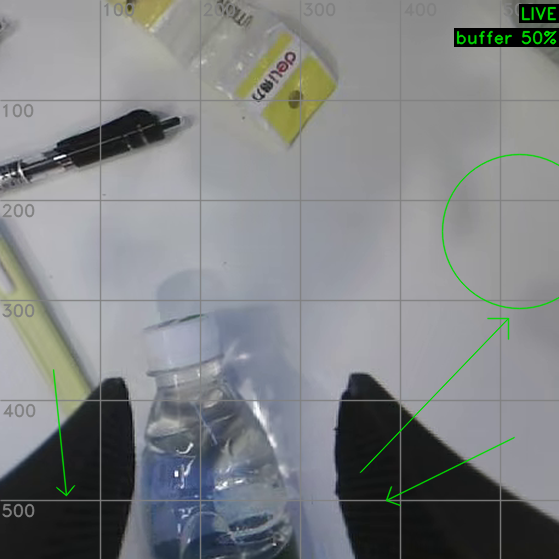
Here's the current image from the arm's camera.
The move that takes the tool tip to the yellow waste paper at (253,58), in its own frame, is 1.3 cm right, 4.9 cm up and 17.0 cm forward.
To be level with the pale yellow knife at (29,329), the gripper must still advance 14.1 cm.
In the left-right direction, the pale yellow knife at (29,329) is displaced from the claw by 9.0 cm left.
